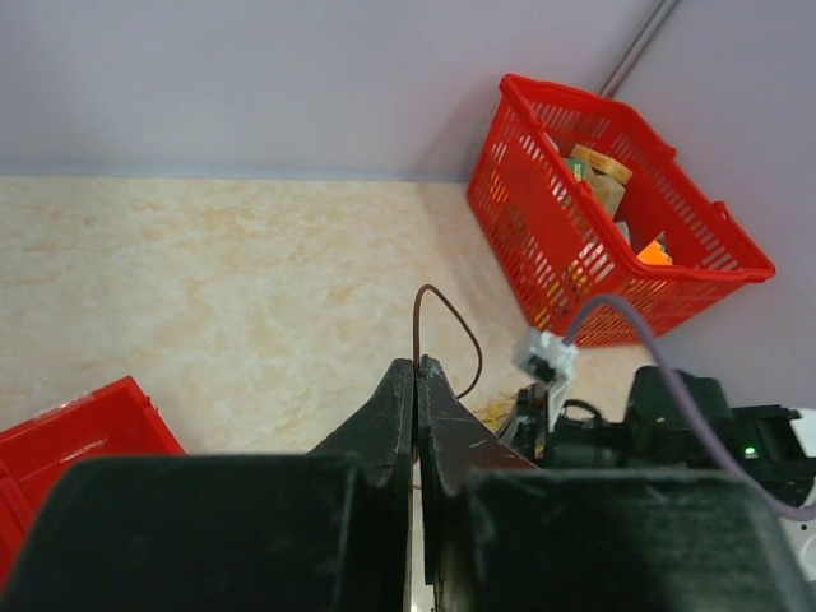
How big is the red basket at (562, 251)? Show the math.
Real size ≈ 47.5 cm
Edges: (498, 107), (677, 325)
Size in pixels = √((677 - 498)² + (325 - 107)²) = 282 px
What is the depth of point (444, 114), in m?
0.881
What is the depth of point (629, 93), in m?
0.959
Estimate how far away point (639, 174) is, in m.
0.936
